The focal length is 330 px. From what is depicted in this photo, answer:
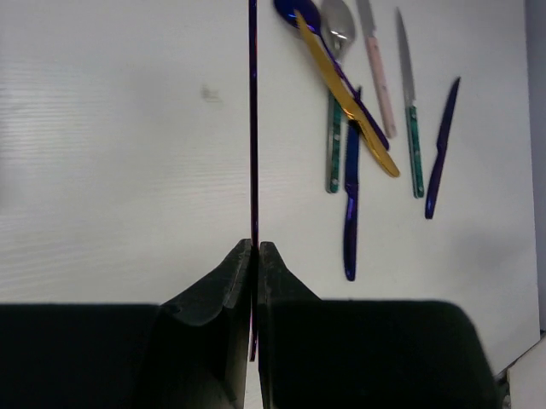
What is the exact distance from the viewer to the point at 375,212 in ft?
1.27

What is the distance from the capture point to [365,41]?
0.37 meters

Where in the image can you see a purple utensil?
(252, 128)

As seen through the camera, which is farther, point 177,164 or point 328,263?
point 328,263

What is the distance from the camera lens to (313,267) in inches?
13.33

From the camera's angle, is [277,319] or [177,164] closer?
[277,319]

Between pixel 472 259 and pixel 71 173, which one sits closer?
pixel 71 173

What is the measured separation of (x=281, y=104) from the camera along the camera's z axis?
1.036ft

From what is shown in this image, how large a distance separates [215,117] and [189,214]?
8.5cm

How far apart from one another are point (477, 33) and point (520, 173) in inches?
9.91

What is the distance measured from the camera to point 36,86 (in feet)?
0.71

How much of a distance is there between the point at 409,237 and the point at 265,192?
216 mm

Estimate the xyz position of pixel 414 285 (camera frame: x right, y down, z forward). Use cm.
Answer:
(18.5, 9.7, 42.5)

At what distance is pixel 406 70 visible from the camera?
1.341 feet

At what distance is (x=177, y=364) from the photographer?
3.9 centimetres

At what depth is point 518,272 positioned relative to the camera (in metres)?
0.57

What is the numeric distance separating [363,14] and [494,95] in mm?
302

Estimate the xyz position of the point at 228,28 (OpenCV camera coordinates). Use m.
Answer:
(-0.036, -0.157, 0.286)
